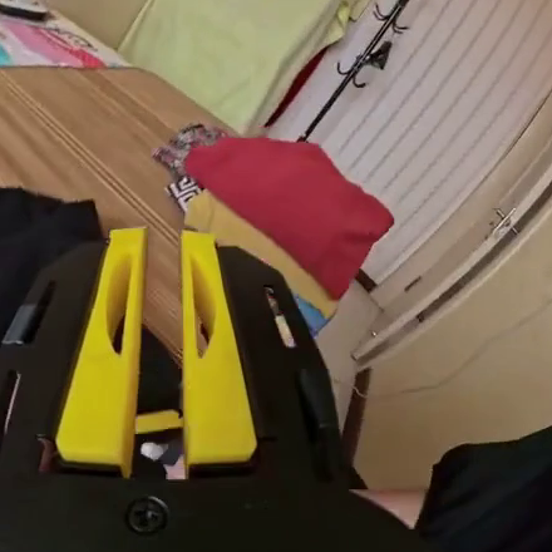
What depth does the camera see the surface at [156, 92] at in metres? 1.15 metres from the camera.
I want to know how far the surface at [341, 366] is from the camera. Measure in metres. Around 2.34 metres.
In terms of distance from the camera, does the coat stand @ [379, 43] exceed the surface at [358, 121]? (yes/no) no
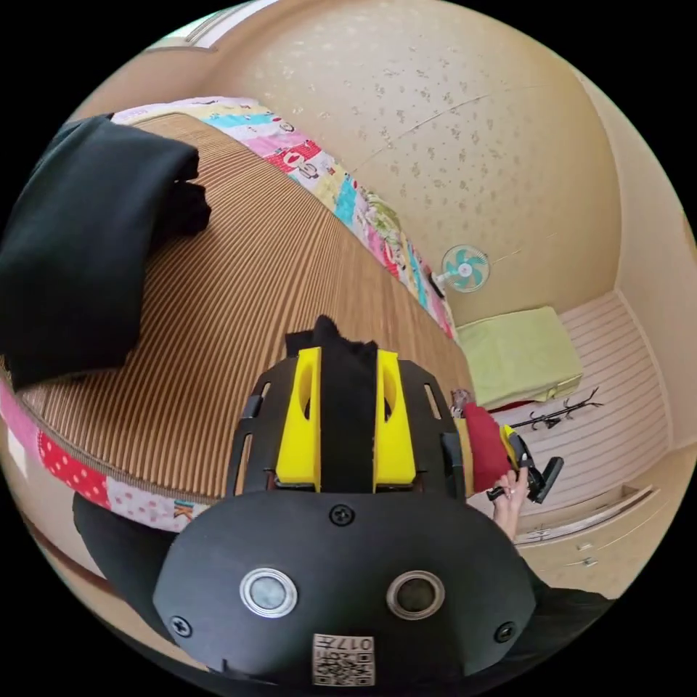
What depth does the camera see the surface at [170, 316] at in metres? 0.24 metres from the camera.
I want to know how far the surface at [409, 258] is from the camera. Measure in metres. Around 1.53 metres.
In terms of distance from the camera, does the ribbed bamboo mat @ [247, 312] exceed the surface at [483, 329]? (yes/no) no
